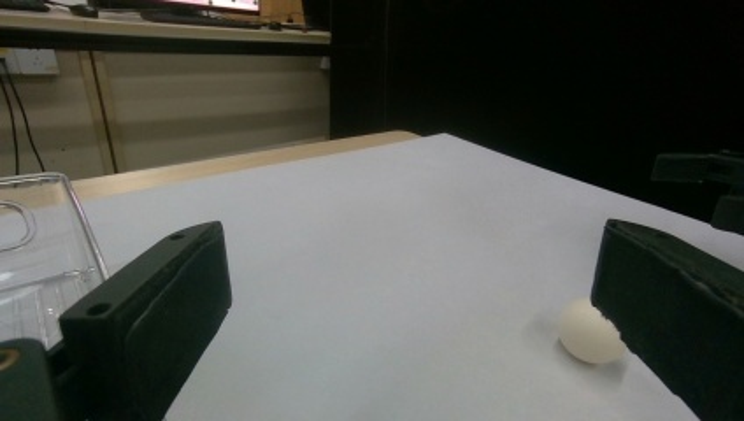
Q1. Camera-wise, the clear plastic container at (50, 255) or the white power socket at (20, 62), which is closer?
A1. clear plastic container

